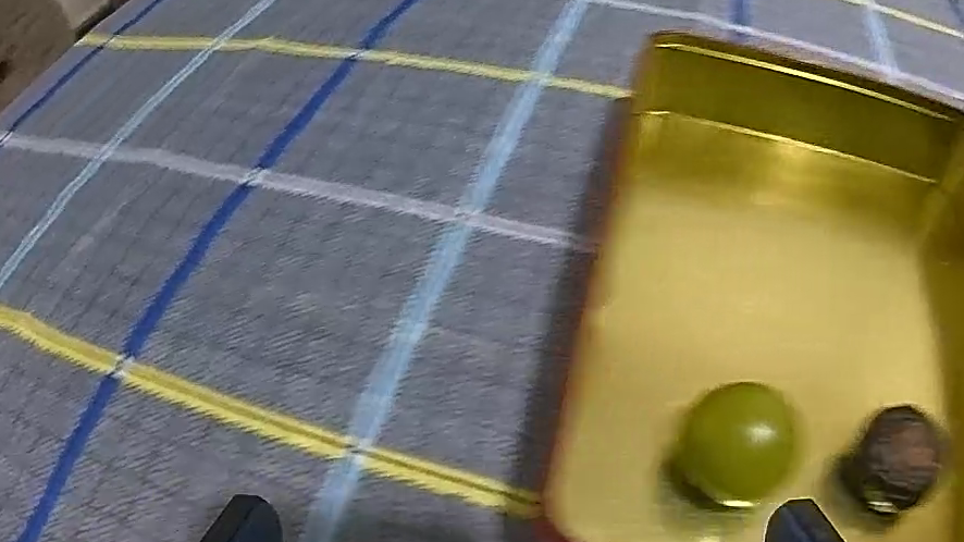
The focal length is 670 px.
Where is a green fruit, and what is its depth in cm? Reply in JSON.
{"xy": [732, 457], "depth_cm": 17.6}
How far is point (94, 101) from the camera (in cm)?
33.1
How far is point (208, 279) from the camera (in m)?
0.25
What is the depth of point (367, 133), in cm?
30.5
